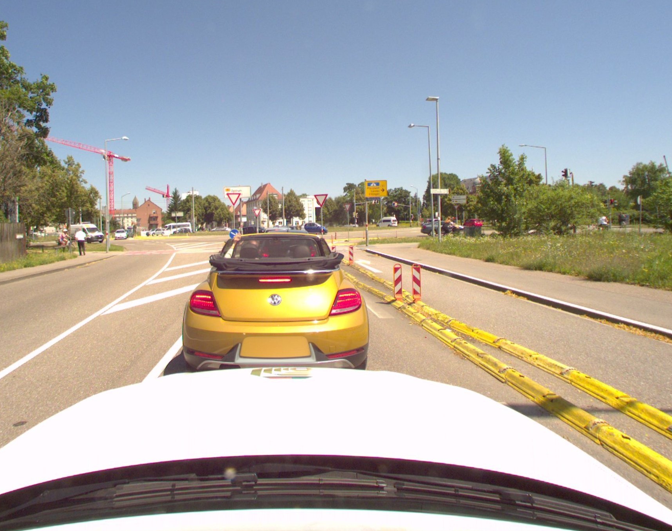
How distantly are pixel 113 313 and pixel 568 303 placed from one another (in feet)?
26.6

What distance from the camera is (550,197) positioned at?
25.4 m

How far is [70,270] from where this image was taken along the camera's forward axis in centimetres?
1503

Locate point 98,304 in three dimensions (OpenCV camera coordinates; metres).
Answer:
(-4.92, 0.83, 7.33)

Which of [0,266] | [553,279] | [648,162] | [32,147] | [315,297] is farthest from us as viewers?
[648,162]

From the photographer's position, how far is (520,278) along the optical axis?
33.7 feet

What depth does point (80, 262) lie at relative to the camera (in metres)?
17.8

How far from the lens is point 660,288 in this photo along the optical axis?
847 centimetres

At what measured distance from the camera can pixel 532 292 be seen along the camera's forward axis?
848 centimetres

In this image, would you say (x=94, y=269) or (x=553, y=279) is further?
(x=94, y=269)

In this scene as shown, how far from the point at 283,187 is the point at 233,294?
73.7 m

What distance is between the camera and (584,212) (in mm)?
24772

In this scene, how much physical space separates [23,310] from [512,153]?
2481cm

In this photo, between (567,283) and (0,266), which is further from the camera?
(0,266)

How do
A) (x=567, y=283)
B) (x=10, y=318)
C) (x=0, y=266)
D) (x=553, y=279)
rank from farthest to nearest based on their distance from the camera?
(x=0, y=266), (x=553, y=279), (x=567, y=283), (x=10, y=318)

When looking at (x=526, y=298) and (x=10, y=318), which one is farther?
(x=526, y=298)

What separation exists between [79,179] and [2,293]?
1208 inches

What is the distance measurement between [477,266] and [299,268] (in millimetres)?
10202

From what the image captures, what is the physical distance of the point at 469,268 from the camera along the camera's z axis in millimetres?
12317

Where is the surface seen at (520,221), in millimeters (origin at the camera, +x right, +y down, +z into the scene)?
(10970, -2815, 25333)

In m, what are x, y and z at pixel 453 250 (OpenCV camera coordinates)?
(4.75, -0.71, 17.15)

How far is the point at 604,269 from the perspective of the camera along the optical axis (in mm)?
9583

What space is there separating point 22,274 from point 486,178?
82.6ft
